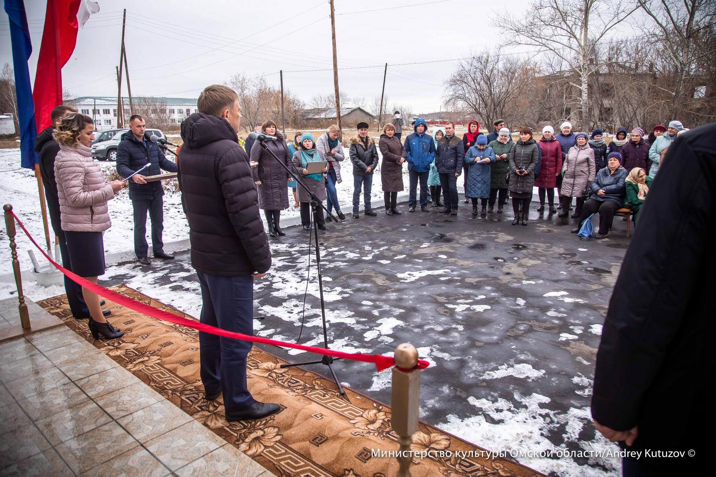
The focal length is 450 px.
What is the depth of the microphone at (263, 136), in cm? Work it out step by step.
Opposite edges: (247, 138), (277, 137)
Physical size across the line of sight ≈ 23.0 cm
Size in pixels = √((277 − 247)² + (138 − 137)²) = 30 px
Distance from the camera = focal length × physical size / size in pixels = 450 × 23.0 / 30 = 345.0 cm
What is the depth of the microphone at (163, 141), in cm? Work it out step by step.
Opposite edges: (150, 135), (178, 147)
Physical size across the line of sight ≈ 33.7 cm
Size in pixels = √((178 − 150)² + (147 − 135)²) = 30 px
Distance from the camera = focal length × physical size / size in pixels = 450 × 33.7 / 30 = 505.5 cm
